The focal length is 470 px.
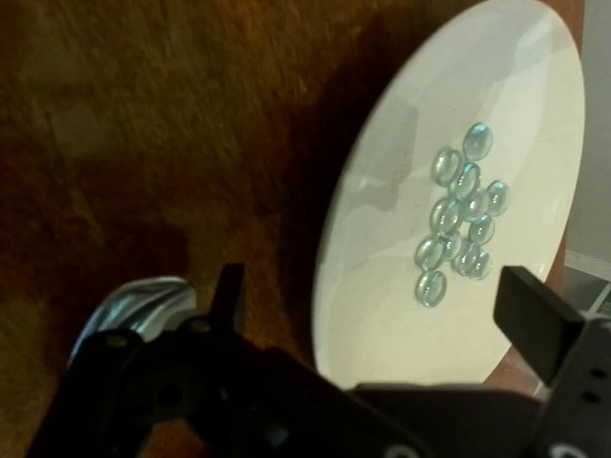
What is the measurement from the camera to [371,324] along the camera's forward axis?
0.763ft

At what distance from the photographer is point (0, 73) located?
110 millimetres

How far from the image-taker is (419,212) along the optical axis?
0.23 m

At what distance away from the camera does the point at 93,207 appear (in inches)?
5.27

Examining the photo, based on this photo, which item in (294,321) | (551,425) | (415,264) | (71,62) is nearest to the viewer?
(551,425)

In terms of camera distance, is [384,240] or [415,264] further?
[415,264]

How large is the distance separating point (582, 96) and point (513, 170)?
0.05m

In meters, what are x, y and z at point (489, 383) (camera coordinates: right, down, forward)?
(0.149, 0.126, 0.388)

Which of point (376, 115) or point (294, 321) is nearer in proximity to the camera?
point (376, 115)

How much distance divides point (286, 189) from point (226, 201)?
0.090 feet

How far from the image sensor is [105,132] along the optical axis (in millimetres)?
130

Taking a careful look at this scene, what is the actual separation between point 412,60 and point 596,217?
6.986 feet

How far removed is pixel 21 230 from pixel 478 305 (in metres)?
0.25

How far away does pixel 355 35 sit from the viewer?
18.3cm

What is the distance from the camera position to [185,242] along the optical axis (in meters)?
0.16

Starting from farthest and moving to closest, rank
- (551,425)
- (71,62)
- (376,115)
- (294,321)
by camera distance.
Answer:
(294,321) > (376,115) > (71,62) > (551,425)

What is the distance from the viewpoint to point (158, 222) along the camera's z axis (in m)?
0.15

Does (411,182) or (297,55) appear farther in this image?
(411,182)

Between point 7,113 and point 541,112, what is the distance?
0.830 ft

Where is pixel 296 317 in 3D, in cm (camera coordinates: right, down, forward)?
(-0.4, 4.0, 20.9)

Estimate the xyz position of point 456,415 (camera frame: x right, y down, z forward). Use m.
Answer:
(0.028, 0.035, 0.090)

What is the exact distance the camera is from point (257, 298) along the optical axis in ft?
0.62

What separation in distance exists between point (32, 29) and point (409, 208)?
17.0cm
